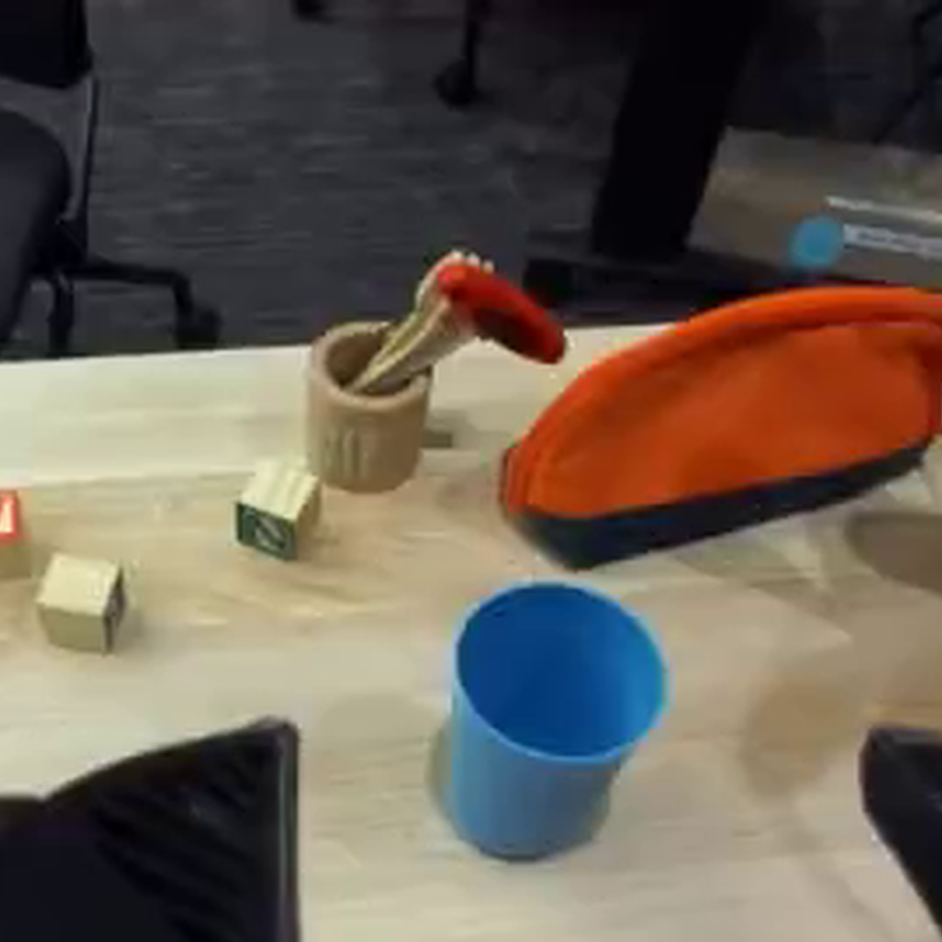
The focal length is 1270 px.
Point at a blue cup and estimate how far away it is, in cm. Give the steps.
Pixel: (551, 716)
Opposite edges: (532, 861), (573, 583)
Span in pixels = √((573 - 532)² + (861 - 583)²) = 281 px
Physical span ≈ 11.4 cm
Depth = focal length × physical span / span in pixels = 1270 × 11.4 / 281 = 51.5 cm
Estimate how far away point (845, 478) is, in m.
0.62
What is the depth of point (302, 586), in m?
0.60
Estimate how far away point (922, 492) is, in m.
0.64
